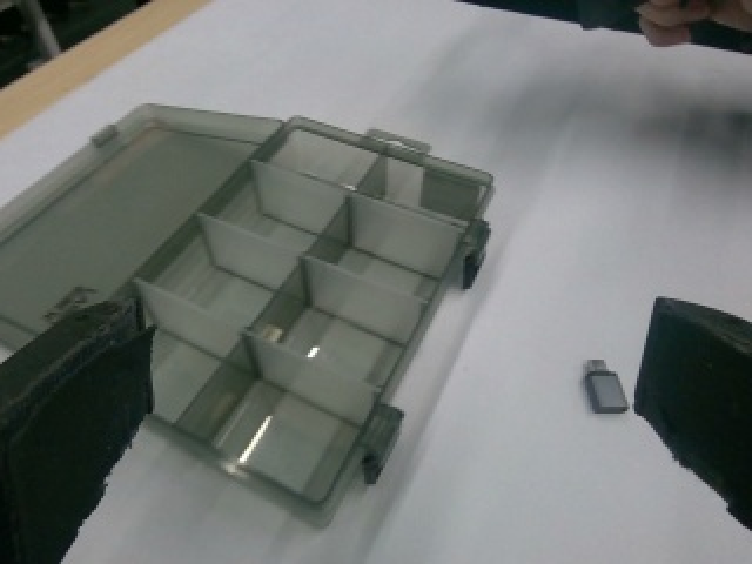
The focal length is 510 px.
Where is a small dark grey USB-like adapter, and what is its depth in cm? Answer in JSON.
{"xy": [609, 388], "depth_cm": 23.3}
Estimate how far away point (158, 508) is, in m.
0.21
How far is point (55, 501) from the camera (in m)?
0.06
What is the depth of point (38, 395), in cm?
5.7
